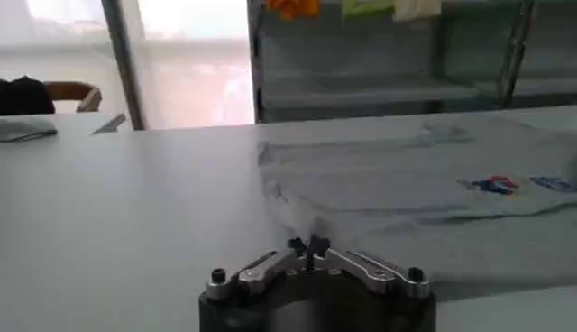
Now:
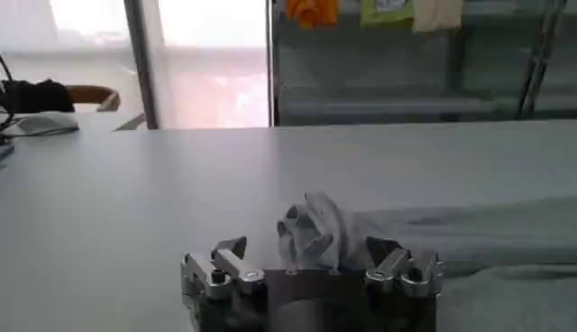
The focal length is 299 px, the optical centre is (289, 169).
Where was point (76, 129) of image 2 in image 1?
[54, 133]
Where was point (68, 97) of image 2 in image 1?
[48, 94]
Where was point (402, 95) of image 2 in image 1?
[386, 83]
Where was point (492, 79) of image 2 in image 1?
[473, 66]
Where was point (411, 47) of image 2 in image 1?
[394, 34]
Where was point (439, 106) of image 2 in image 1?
[422, 93]
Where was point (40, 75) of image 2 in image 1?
[16, 71]
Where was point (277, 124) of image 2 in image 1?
[261, 119]
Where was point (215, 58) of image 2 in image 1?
[197, 50]
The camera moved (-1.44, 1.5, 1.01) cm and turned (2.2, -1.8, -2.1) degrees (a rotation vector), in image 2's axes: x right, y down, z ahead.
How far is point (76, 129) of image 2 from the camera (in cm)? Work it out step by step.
Same point in image 1: (54, 133)
Lens distortion: small
Corrected for the turn = (54, 133) rotated by (-2.2, 1.8, 2.1) degrees = (71, 137)
Shift in y = 137 - 129 = 8 px, too small to triangulate
Depth ≈ 62.4 cm
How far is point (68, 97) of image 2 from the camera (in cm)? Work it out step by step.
Same point in image 1: (48, 94)
Lens distortion: small
Corrected for the turn = (48, 94) rotated by (-2.2, 1.8, 2.1) degrees = (68, 99)
Shift in y = 99 - 97 = 2 px, too small to triangulate
Depth ≈ 149.0 cm
